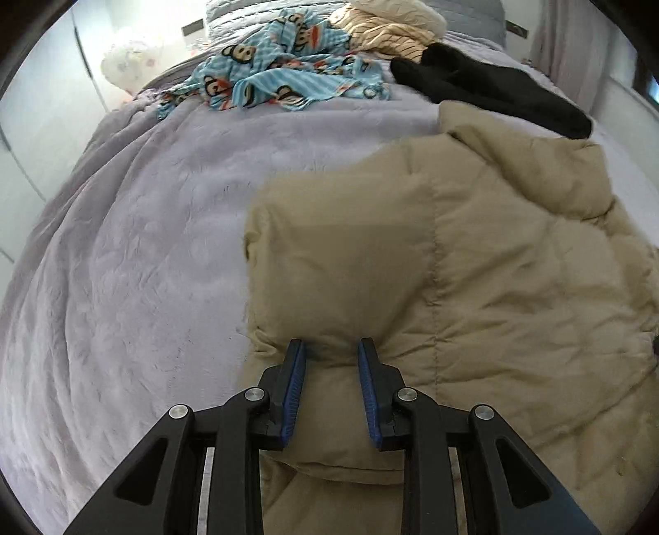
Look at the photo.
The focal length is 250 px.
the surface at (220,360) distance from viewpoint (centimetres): 13.4
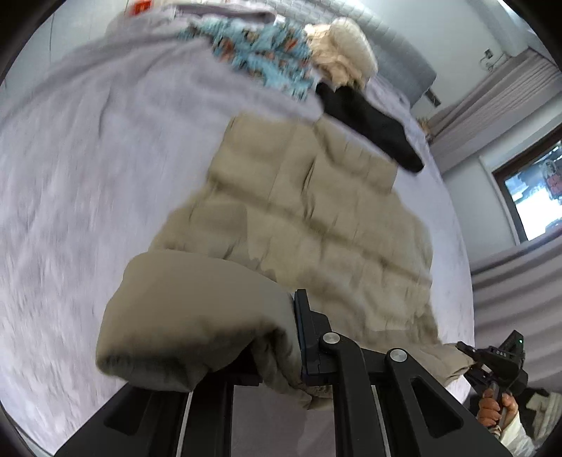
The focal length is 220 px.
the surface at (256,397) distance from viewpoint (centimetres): 20.7
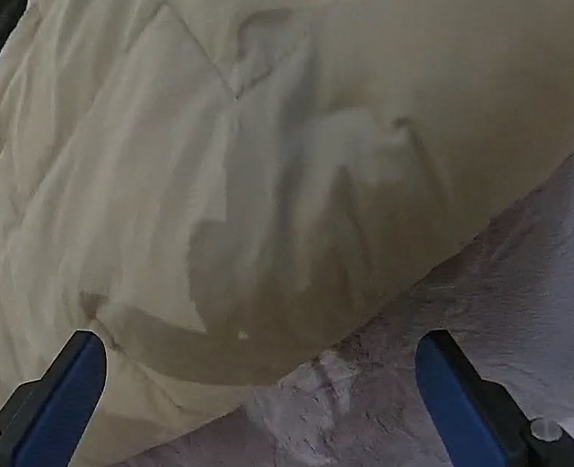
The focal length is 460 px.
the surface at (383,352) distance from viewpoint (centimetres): 14.9
